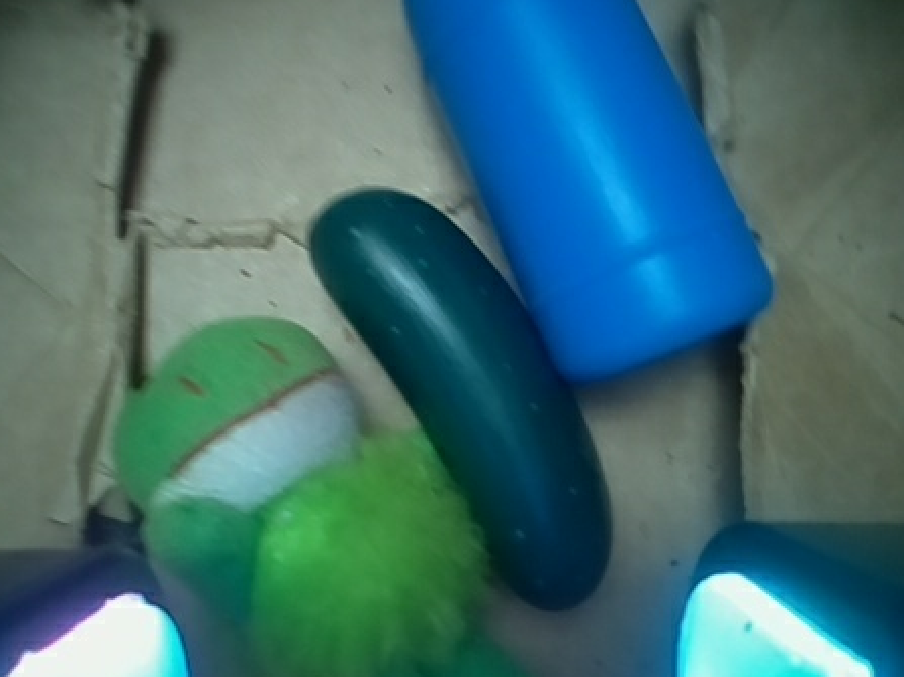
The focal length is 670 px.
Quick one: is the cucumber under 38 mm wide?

yes

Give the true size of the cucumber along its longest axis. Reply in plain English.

In the real world, the longest dimension of the cucumber is about 68 mm.

